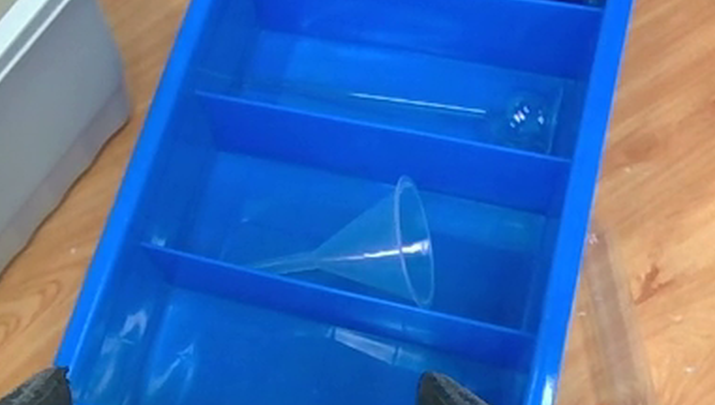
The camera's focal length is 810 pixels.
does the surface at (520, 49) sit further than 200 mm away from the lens Yes
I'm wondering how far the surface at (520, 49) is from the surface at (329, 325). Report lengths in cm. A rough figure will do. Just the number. 18
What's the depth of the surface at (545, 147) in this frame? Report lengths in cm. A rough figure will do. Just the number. 44
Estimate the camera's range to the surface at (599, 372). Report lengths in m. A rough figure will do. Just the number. 0.40
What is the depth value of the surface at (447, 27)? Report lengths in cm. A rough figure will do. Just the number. 44
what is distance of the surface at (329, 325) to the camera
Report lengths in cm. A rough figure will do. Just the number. 41
